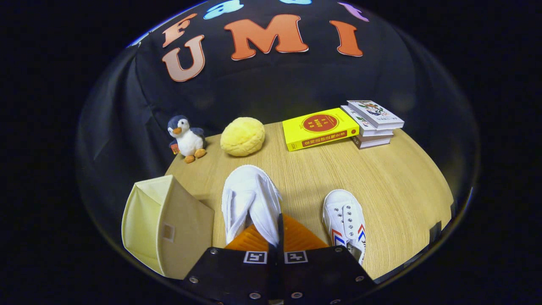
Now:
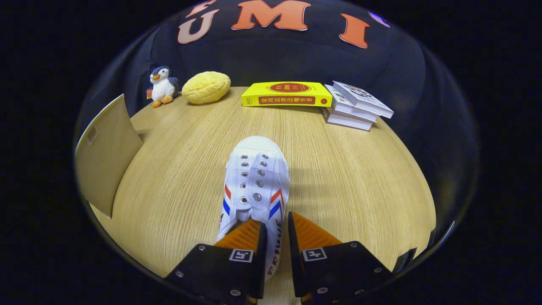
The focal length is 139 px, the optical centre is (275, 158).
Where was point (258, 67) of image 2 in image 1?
[274, 101]
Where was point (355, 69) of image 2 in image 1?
[358, 81]
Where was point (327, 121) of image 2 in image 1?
[360, 147]
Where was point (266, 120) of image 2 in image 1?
[317, 163]
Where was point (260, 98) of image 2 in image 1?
[303, 142]
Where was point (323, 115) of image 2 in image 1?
[354, 142]
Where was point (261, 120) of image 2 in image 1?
[314, 164]
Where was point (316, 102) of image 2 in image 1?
[348, 134]
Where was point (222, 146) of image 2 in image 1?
[301, 195]
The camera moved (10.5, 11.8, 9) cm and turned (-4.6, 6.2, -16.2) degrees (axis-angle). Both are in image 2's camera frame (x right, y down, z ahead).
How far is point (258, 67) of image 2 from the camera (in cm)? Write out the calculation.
Same point in image 1: (274, 101)
Lens distortion: too large to triangulate
Depth ≈ 51.7 cm
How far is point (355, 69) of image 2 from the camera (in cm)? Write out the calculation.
Same point in image 1: (358, 81)
Lens distortion: too large to triangulate
Depth ≈ 44.2 cm
